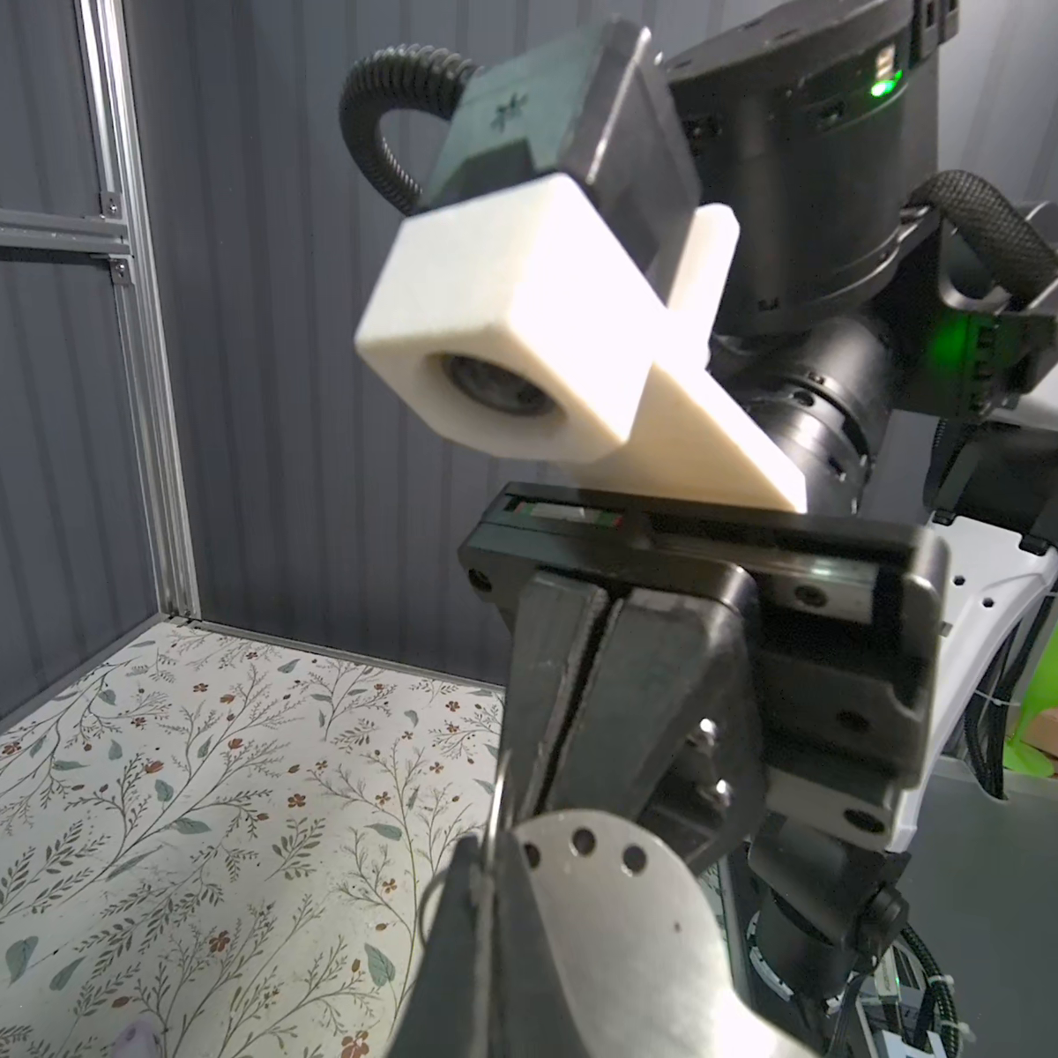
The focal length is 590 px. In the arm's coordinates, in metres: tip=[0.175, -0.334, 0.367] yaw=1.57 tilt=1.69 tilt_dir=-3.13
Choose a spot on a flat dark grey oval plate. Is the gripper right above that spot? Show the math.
Flat dark grey oval plate: at (607, 915)
Spot straight below the gripper: (483, 863)
Error right in the picture ≈ 0.020 m
Error up in the picture ≈ -0.004 m
Picture right, in the arm's axes = (cos(yaw), sin(yaw)) = (cos(1.57), sin(1.57)) = (0.001, 1.000)
Picture up, in the arm's axes = (-sin(yaw), cos(yaw)) = (-1.000, 0.001)
Move = error right × picture right + error up × picture up = 0.020 × (0.001, 1.000) + (-0.004) × (-1.000, 0.001) = (0.004, 0.020) m
Target = tip + move = (0.175, -0.334) + (0.004, 0.020) = (0.179, -0.314) m
Length of the move = √(0.004² + 0.020²) = 0.02040 m
Lined up (within 0.02 m)? 0.02040 ≥ 0.02, so no
